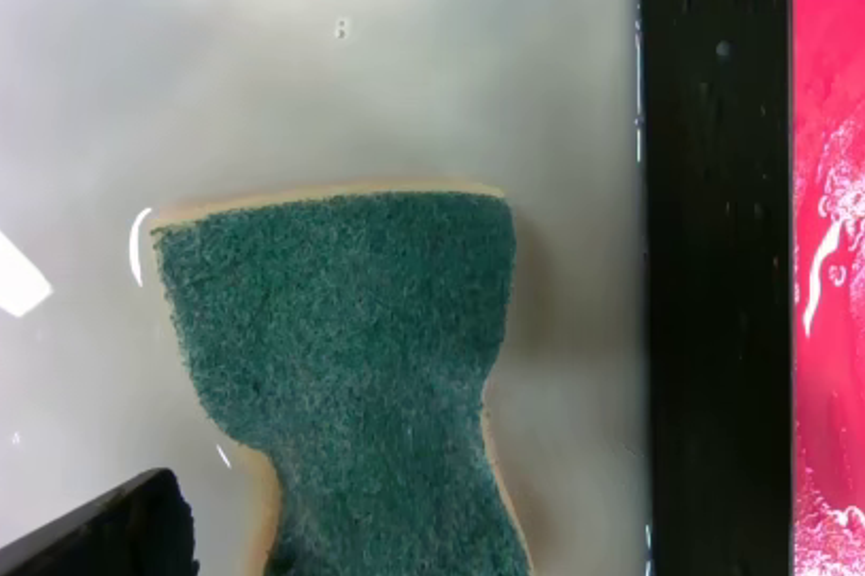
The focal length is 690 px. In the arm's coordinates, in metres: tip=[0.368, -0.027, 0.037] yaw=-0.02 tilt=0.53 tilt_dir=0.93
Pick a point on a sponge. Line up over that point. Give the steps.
Sponge: pixel (364, 390)
Where the gripper would land: (454, 422)
Offset right in the image ≈ -0.020 m
Offset up in the image ≈ 0.014 m
Image right, in the arm's axes = (cos(yaw), sin(yaw)) = (cos(-0.02), sin(-0.02)) = (1.000, -0.020)
Image up, in the arm's axes = (-sin(yaw), cos(yaw)) = (0.020, 1.000)
Move = offset right × image right + offset up × image up = -0.020 × (1.000, -0.020) + 0.014 × (0.020, 1.000) = (-0.020, 0.014) m
Target = tip + move = (0.368, -0.027) + (-0.020, 0.014) = (0.348, -0.013) m
Length of the move = √((-0.020)² + 0.014²) = 0.024 m
Lined up before moving (within 0.02 m)? 0.024 ≥ 0.02, so no
